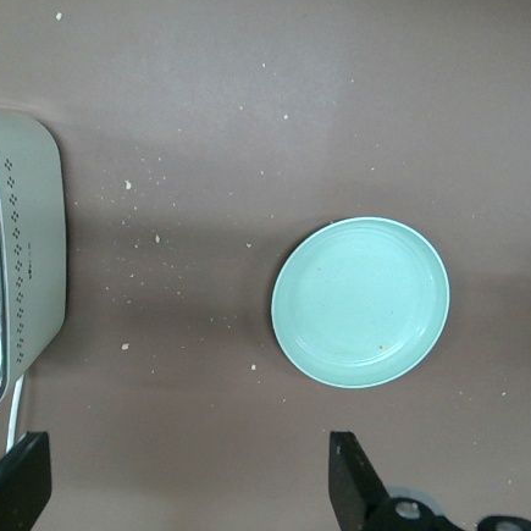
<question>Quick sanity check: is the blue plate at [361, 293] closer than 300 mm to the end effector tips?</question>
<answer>No</answer>
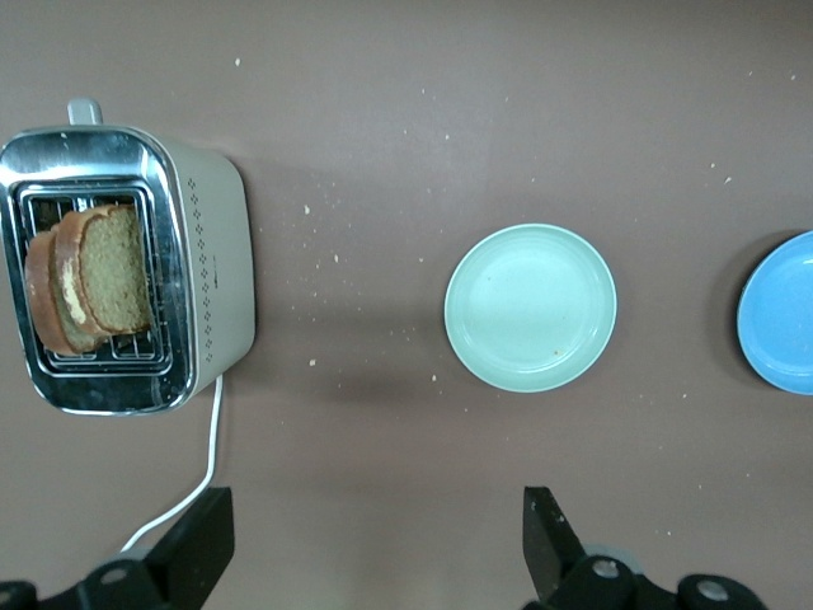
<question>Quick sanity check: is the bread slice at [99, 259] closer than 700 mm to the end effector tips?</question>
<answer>Yes</answer>
